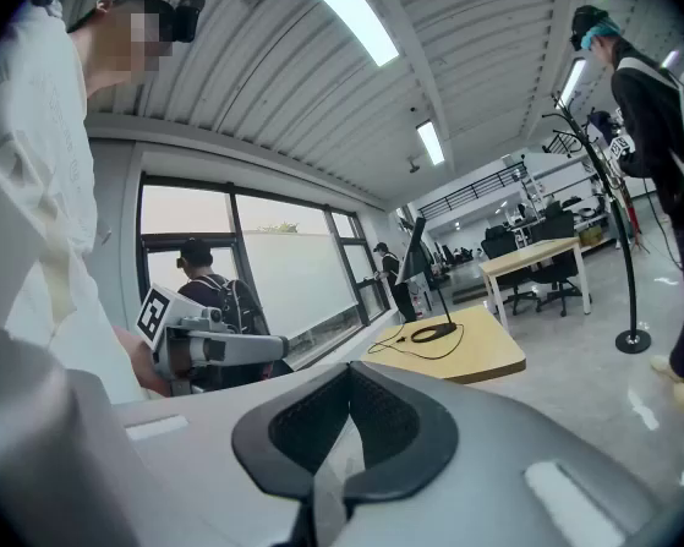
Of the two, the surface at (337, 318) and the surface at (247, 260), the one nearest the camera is the surface at (247, 260).
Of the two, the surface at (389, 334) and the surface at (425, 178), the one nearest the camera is the surface at (389, 334).
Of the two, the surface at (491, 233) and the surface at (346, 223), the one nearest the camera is the surface at (491, 233).
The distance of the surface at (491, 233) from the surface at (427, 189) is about 2.21 m.
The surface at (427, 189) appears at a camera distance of 3.90 m.
